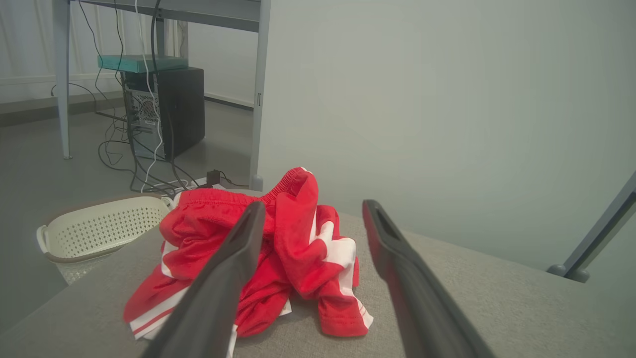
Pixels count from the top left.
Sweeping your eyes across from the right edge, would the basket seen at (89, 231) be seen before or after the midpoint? after
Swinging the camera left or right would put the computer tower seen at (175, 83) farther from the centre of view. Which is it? right
